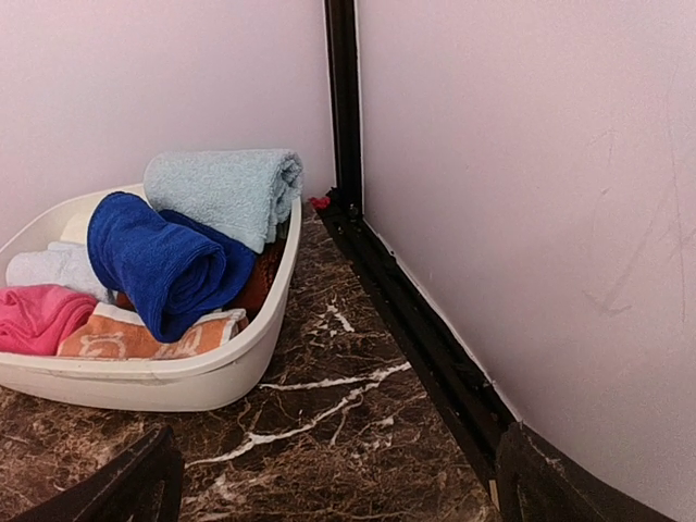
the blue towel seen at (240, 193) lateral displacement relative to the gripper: 77 mm to the left.
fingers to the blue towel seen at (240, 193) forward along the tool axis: 215 mm.
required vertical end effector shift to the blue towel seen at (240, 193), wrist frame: 14 mm up.
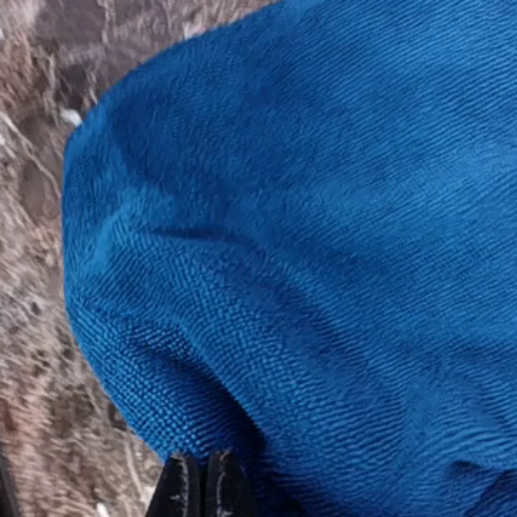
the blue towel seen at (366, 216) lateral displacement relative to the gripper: 36 mm to the right.
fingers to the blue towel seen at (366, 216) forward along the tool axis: 31 mm.
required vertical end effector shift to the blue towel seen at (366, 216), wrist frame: 45 mm up.
